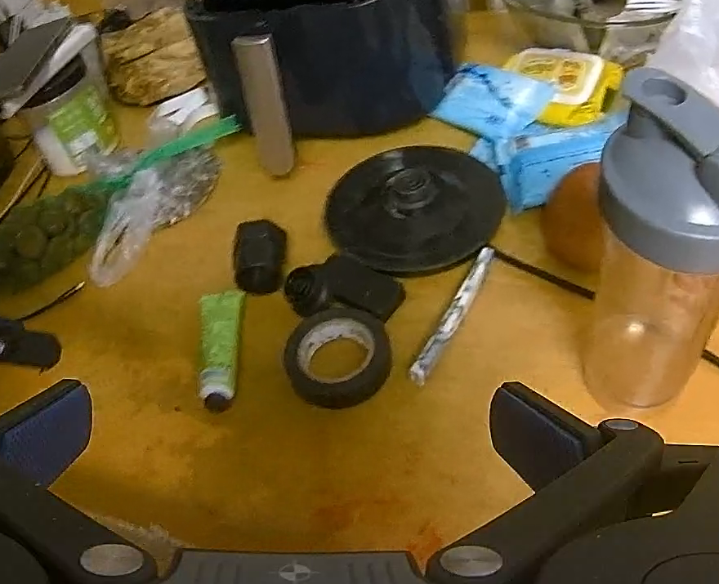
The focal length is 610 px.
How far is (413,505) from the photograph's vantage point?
354 millimetres

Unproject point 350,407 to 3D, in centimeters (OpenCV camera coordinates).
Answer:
(-0.6, 7.8, 40.7)

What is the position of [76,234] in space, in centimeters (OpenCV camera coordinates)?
(-27.3, -5.3, 54.6)

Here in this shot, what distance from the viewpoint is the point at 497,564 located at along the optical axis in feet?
0.192

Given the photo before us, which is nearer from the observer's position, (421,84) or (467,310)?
(467,310)

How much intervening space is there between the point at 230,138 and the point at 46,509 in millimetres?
619

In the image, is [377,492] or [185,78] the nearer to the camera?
[377,492]

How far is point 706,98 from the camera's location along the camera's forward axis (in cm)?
23.9

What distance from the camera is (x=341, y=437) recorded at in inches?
15.51

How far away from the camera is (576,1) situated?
1.586 ft

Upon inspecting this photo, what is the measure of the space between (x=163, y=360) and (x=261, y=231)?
0.128 metres

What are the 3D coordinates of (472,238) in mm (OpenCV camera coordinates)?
(87, -40, 465)

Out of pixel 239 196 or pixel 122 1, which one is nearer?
pixel 239 196

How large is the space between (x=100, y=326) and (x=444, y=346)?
29.0 cm

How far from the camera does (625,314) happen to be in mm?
303

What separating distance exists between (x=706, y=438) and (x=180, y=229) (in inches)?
18.59

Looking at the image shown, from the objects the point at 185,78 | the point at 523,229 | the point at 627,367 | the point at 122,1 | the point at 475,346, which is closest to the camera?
the point at 627,367

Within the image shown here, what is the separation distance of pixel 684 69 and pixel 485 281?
22.0cm

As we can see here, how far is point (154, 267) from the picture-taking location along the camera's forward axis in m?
0.527

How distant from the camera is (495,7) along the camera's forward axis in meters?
0.757

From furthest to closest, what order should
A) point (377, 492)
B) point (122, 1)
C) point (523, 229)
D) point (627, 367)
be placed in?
point (122, 1), point (523, 229), point (377, 492), point (627, 367)

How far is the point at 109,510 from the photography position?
0.378m

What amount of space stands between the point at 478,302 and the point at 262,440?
182 mm
